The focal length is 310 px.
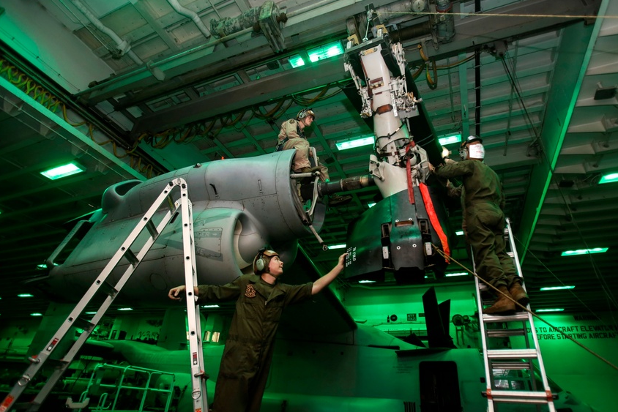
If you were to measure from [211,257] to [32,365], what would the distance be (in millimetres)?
1784

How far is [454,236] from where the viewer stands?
4.29 m

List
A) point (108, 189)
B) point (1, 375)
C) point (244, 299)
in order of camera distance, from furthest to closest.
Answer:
point (1, 375) > point (108, 189) > point (244, 299)

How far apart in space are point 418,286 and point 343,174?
38.9 ft

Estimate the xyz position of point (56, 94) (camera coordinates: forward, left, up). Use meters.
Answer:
(6.29, 4.91, 2.16)

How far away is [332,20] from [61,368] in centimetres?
567

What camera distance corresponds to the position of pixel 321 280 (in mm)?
3333

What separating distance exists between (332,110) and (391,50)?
282 centimetres

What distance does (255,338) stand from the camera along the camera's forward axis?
298cm

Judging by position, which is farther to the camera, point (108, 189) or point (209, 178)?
point (108, 189)

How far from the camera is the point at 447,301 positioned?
7.24m

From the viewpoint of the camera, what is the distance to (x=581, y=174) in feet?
19.8

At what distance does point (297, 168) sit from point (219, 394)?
3.03 metres

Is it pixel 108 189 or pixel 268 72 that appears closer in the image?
pixel 108 189

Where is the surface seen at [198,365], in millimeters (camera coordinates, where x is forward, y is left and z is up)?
(2633, 939, -1373)

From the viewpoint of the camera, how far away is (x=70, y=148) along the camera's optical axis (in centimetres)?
618

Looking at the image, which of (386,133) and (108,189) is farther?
(108,189)

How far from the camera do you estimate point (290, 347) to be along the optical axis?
7.80m

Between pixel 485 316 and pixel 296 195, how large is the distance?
2702mm

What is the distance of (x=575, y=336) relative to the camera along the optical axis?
1482 centimetres

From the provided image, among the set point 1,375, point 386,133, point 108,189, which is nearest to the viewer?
point 386,133

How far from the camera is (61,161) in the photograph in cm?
648

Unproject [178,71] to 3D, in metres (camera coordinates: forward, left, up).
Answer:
(6.21, 2.54, 2.62)
